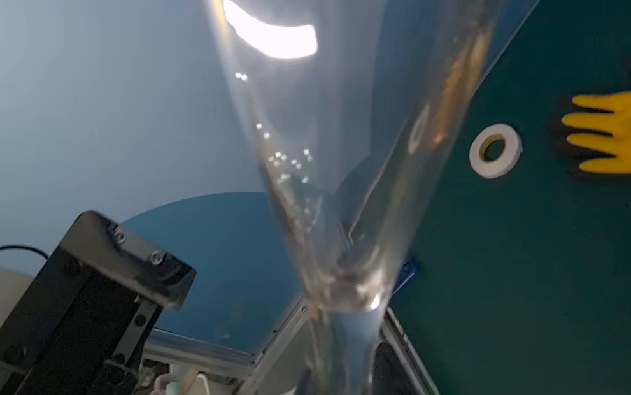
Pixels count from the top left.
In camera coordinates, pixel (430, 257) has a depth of 24.5in.
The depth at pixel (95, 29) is 20.5in.
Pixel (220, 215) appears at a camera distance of 27.6in.
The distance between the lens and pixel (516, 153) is 22.0in.
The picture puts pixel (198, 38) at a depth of 22.0in.
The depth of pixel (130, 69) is 21.8in.
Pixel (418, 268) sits 24.9in from the camera.
